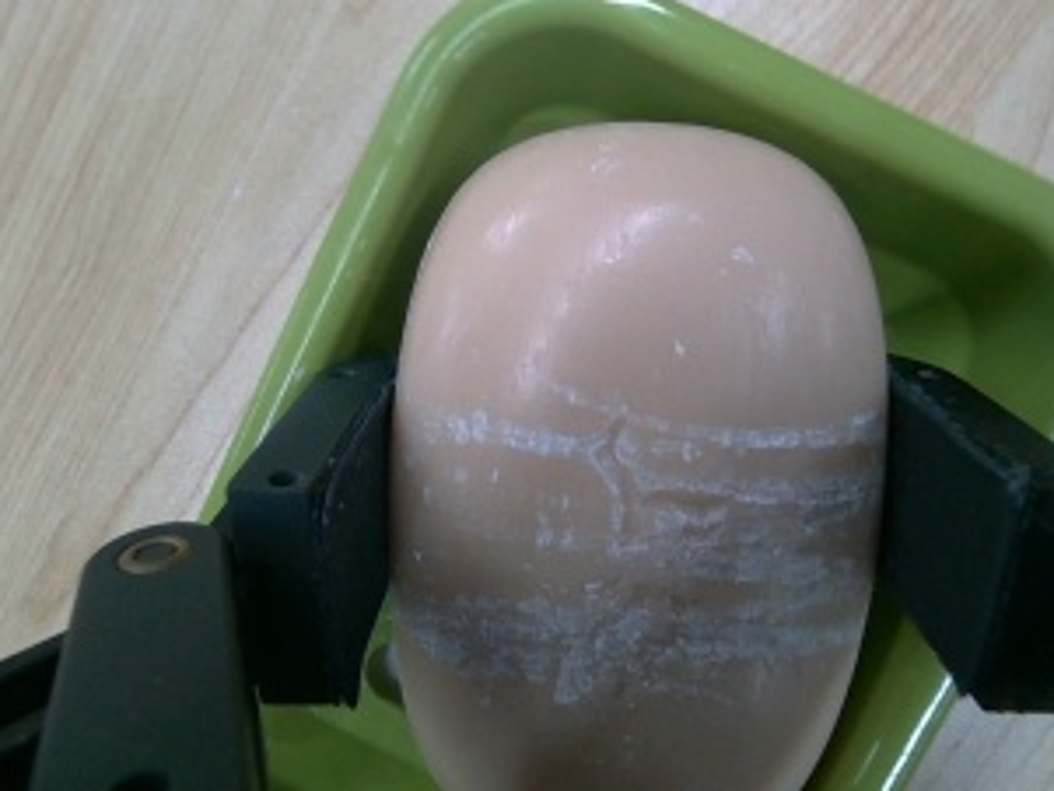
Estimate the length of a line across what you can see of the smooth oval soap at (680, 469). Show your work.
Real size: about 4.9 cm
Opposite edges: (393, 469), (880, 469)
Size in pixels = 880 - 393 = 487 px
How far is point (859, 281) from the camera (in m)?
0.076
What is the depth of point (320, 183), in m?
0.124
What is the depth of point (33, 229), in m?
0.128
